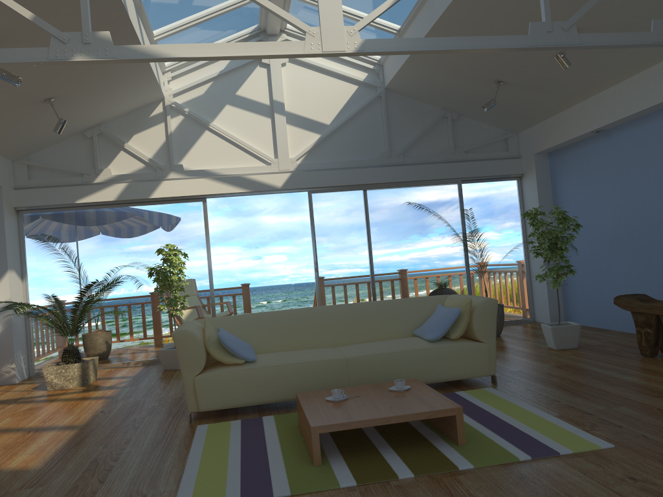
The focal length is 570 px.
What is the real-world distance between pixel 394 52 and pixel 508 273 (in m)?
5.01

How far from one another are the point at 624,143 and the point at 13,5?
5584 millimetres

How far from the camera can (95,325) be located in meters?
6.91

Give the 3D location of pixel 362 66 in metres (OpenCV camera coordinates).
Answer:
(0.41, -2.38, 7.53)

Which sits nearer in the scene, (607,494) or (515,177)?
(607,494)

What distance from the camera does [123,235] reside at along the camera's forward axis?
7.00m

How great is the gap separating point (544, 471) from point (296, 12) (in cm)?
588

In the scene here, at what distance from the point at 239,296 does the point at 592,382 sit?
33.9 ft

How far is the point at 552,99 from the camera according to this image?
648 centimetres

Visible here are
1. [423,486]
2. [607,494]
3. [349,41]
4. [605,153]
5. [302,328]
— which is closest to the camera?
[607,494]

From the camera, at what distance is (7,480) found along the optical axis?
122 inches

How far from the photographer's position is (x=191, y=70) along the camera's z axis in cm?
719

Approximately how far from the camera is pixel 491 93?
6.76 metres

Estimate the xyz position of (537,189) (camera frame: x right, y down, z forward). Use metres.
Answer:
(2.66, -0.76, 7.41)

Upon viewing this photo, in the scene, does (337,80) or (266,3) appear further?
(337,80)

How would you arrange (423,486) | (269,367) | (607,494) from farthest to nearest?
(269,367) > (423,486) > (607,494)

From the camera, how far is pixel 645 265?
583cm

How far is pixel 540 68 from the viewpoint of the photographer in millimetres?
5848

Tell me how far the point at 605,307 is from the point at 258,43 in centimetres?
514

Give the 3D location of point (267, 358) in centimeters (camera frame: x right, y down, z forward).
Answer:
(-48, 81, 424)

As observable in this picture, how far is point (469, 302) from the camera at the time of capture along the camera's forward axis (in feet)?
14.3

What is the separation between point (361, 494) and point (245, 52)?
7.92ft
